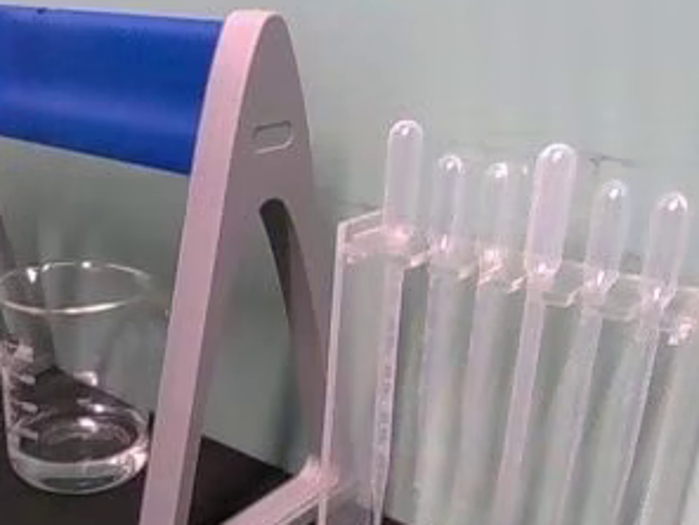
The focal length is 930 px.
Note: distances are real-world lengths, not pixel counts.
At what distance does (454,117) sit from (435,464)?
0.596 feet

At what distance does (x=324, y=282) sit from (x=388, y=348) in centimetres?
5.3

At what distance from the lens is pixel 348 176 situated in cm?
49.8

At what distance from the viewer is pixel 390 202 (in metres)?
0.42

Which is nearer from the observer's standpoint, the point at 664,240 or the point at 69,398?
the point at 664,240

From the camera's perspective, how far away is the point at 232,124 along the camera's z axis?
395 mm

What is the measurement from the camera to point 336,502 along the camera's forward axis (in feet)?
1.52

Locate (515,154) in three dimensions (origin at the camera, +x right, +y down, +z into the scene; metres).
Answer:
(0.075, -0.048, 0.441)

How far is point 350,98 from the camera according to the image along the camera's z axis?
0.49 metres

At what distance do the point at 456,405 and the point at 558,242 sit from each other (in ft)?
0.43

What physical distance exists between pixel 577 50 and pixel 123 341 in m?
0.28

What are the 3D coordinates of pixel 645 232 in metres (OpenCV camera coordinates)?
(0.113, -0.010, 0.374)

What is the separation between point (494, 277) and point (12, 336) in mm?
268

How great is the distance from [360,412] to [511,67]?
0.17m

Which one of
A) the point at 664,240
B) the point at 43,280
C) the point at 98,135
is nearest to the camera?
the point at 664,240

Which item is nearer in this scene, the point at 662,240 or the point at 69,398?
the point at 662,240

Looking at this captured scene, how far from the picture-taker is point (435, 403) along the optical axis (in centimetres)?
48.5

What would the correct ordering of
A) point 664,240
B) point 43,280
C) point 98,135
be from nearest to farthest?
point 664,240, point 98,135, point 43,280

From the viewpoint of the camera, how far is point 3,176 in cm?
68.5

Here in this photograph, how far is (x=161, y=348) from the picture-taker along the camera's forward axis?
0.56 m

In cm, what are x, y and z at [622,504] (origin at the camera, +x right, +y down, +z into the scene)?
(12.7, 11.4, 44.0)

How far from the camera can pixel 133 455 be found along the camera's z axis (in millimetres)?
543
